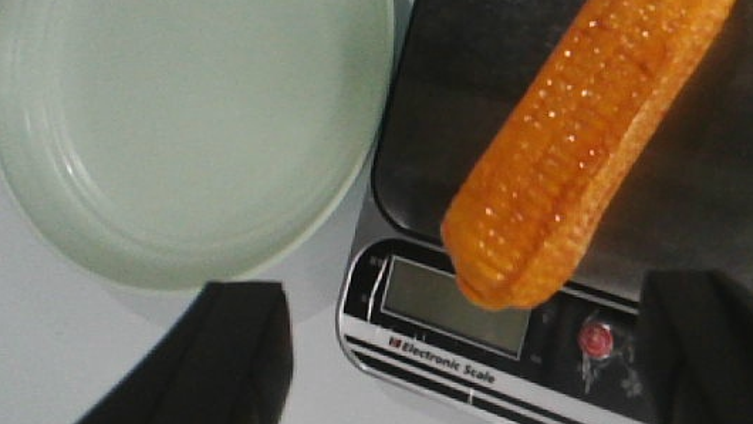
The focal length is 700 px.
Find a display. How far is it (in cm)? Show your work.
Position in the image: (452, 303)
Endpoints: (386, 282), (525, 333)
Size in pixels = √((525 - 386)² + (333 - 282)²) = 148 px
True size ≈ 5.4 cm
Distance from the camera = focal length · true size / size in pixels = 700 · 5.4 / 148 = 25.5 cm
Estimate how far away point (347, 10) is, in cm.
28.6
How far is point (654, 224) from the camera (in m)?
0.223
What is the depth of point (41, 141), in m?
0.319
